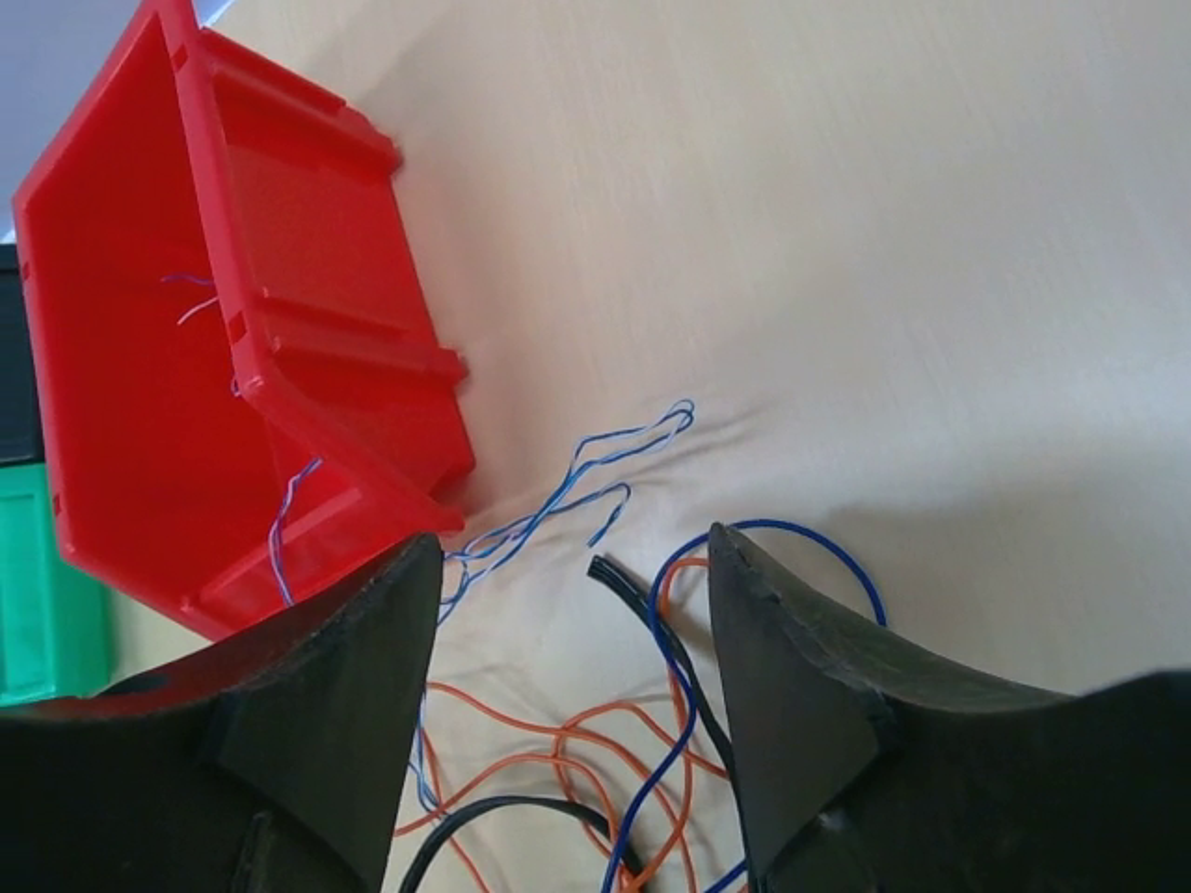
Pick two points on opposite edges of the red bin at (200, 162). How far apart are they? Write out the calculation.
True span ≈ 14.0 cm
Edges: (32, 339), (419, 286)
Apparent span = √((419 - 32)² + (339 - 286)²) = 391 px
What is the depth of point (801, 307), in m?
0.185
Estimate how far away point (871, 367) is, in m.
0.174
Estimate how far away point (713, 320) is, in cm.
19.8
